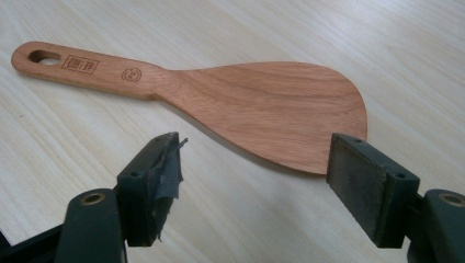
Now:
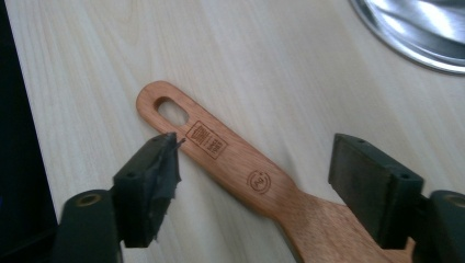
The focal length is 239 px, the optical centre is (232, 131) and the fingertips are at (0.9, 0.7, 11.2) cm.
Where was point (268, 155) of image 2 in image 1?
[133, 58]
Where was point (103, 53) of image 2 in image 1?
out of view
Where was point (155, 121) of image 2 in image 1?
[31, 67]
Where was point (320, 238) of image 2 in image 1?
[195, 93]
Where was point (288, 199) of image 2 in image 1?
[159, 77]
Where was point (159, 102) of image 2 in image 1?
[34, 56]
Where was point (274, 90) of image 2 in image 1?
[130, 24]
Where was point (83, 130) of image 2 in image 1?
out of view
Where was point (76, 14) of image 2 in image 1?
out of view
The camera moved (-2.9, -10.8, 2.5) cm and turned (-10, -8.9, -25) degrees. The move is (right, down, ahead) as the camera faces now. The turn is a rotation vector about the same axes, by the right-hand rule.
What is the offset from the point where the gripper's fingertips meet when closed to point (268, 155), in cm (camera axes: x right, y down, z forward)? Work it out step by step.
In image 1: (133, 58)
Lens distortion: small
Corrected for the turn = (133, 58) rotated by (10, 8.9, 25) degrees = (217, -15)
Parallax in y = -15 - 155 = -170 px
Pixels from centre = -15 - 131 = -146 px
Depth = (focal length · move down - pixels from centre · move ahead) / parallax = (239 · (-10.8) - (-146) · 2.5) / (-170) = (-2581.2 - (-365)) / (-170) = -2216.2 / (-170) = 13.0 cm
Right of the camera = (x - centre x) · depth / focal length = (268 - 232) · 13.0 / 239 = 2.0 cm
Down from the camera = (y - centre y) · depth / focal length = (155 - 131) · 13.0 / 239 = 1.3 cm
Offset = (right, down, depth) - fingertips = (2.0, 1.3, 13.0) - (0.9, 0.7, 11.2) = (1.1, 0.6, 1.8) cm
Between the fingers? no
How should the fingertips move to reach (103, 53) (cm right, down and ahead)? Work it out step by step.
In image 1: out of view, so can't triangulate
Depth by eye ≈ 14.3 cm
Right of the camera = (x - centre x) · depth / focal length = (103 - 232) · 14.3 / 239 = -7.7 cm
Down from the camera = (y - centre y) · depth / focal length = (53 - 131) · 14.3 / 239 = -4.7 cm
Offset = (right, down, depth) - fingertips = (-7.7, -4.7, 14.3) - (0.9, 0.7, 11.2) = (-8.6, -5.4, 3.1) cm
Between the fingers? no
